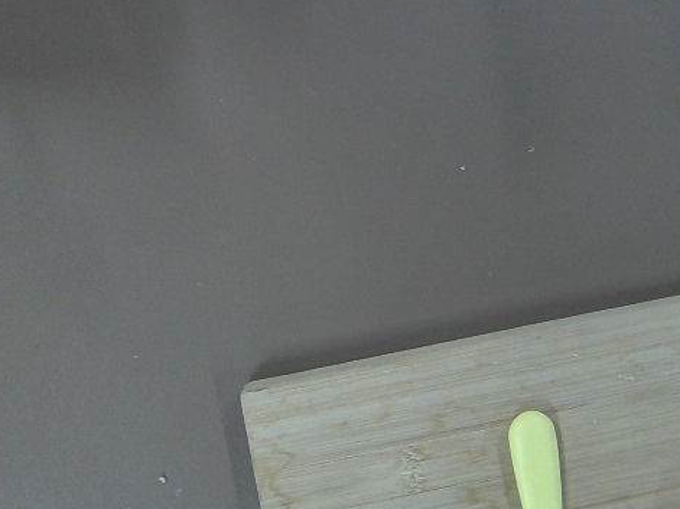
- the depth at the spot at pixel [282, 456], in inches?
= 12
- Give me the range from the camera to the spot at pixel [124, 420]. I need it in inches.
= 13
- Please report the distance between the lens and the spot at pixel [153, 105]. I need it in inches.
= 13
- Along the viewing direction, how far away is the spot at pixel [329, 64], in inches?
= 13
